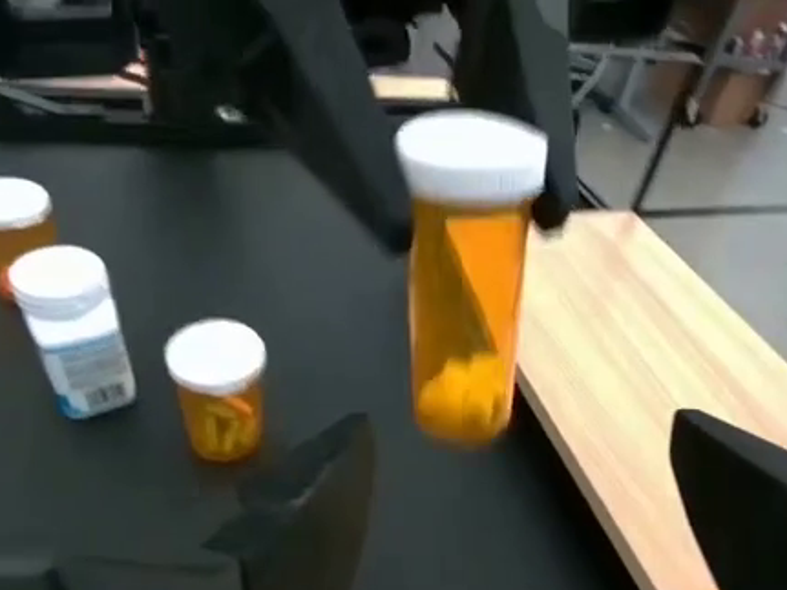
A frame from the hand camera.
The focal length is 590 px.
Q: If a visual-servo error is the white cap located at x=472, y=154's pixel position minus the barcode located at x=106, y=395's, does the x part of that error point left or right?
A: right
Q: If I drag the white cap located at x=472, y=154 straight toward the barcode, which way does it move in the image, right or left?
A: left
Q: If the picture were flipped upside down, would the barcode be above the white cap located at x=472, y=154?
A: yes
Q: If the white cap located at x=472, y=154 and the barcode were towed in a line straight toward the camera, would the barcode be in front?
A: no
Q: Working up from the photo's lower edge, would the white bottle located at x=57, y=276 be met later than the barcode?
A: yes
